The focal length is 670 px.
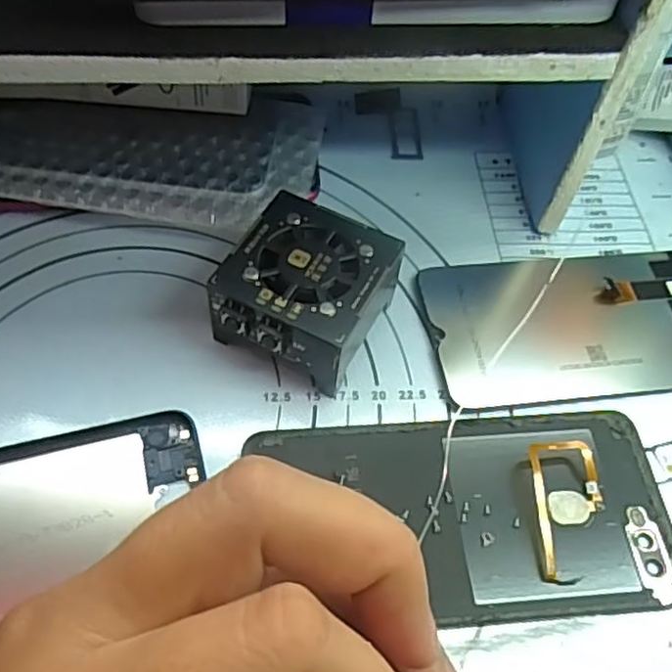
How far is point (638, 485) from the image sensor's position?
0.25 meters

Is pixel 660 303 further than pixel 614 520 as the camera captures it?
Yes

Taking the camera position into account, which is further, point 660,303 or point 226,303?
point 660,303

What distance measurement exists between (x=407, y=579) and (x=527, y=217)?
0.23 metres

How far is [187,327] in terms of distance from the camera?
27.2 centimetres

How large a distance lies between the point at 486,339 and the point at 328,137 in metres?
0.14

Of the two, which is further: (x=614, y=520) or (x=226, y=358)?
(x=226, y=358)

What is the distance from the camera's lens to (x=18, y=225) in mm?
295

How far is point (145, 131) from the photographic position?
305 mm

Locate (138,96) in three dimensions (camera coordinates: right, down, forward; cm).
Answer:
(-9.2, -11.1, 30.8)

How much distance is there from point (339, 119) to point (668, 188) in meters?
0.17

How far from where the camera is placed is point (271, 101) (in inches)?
12.76

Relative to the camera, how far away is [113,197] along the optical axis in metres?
0.28

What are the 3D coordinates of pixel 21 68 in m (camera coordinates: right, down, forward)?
(-0.108, -0.091, 0.225)

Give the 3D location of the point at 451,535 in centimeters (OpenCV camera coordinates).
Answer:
(4.0, 7.0, 23.5)

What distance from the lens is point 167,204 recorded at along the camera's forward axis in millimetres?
285

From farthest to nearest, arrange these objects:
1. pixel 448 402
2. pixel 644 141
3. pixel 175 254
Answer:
pixel 644 141 → pixel 175 254 → pixel 448 402

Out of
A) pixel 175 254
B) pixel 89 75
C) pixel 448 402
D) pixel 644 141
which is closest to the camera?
pixel 89 75

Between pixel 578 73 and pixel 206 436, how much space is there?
0.19 metres

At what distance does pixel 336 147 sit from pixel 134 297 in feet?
0.43

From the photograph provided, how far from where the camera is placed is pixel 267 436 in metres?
0.25

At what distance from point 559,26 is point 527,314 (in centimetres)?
11.1

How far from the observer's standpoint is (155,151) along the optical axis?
0.982 feet
